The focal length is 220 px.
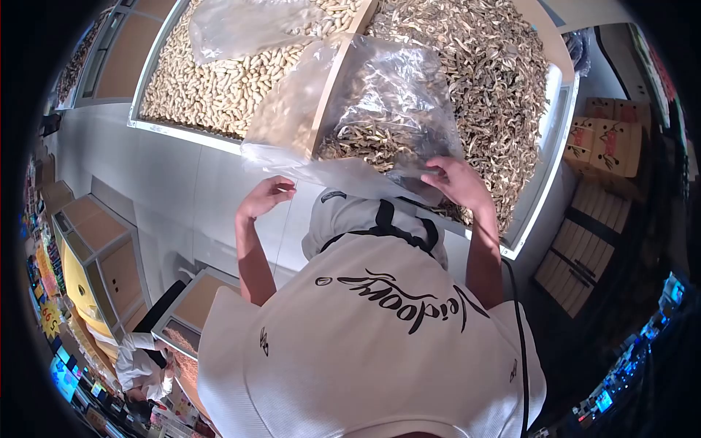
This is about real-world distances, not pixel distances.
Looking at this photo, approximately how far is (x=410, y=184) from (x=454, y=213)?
166 mm

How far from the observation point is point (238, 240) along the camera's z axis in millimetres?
398

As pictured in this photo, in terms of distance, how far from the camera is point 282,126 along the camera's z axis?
1.673 feet

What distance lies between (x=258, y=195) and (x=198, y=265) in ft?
6.569

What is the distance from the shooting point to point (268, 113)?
49.1cm

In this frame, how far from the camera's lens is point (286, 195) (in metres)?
0.466

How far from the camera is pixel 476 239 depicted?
14.83 inches

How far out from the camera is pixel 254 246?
16.47 inches

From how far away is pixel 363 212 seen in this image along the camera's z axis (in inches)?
17.45

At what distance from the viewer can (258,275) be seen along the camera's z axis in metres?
0.410

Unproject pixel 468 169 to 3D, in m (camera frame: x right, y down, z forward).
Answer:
(0.184, -0.113, 0.352)

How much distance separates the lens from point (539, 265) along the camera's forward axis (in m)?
1.856

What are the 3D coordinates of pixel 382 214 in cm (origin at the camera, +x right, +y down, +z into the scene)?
(3.6, -3.6, 42.4)

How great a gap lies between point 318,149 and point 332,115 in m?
0.087

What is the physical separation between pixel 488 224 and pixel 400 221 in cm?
17.1

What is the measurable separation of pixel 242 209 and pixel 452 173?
15.72 inches

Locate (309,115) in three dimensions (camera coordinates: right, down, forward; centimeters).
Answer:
(-13.3, -29.3, 48.8)
